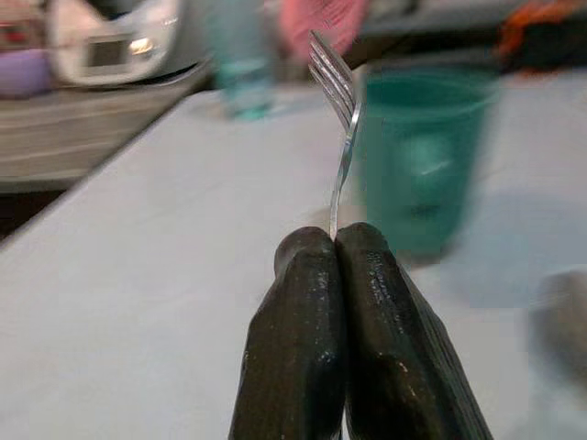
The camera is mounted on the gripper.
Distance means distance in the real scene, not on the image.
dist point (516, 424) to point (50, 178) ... 47cm.
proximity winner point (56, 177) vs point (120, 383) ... Point (120, 383).
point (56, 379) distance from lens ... 18cm.
